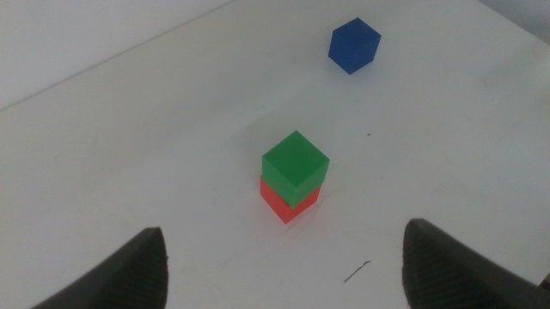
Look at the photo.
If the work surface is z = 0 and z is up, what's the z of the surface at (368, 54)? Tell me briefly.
It's 23 mm up.
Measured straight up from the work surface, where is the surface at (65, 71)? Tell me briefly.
It's 43 mm up.
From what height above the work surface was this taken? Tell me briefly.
It's 445 mm up.
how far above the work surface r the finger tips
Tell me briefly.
I'd estimate 329 mm.
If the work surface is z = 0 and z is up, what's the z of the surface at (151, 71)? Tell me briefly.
Its height is 0 mm.
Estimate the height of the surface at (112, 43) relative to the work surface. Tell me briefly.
Its height is 53 mm.
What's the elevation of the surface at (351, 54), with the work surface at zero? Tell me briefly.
It's 37 mm up.
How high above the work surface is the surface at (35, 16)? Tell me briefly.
Its height is 137 mm.
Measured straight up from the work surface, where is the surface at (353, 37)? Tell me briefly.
Its height is 50 mm.
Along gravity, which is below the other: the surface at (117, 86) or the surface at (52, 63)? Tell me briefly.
The surface at (117, 86) is lower.
